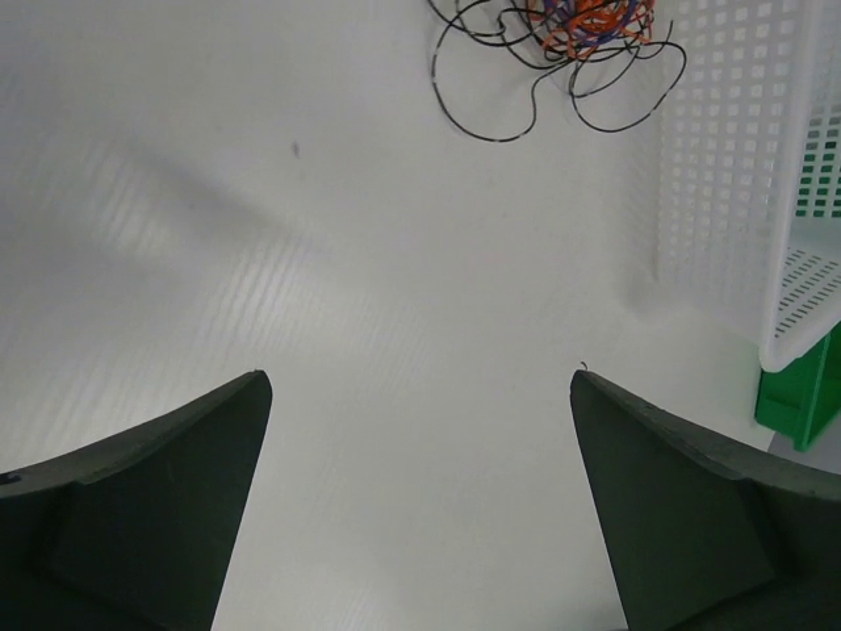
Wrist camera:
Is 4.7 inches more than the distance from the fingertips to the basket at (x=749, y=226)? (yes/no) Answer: No.
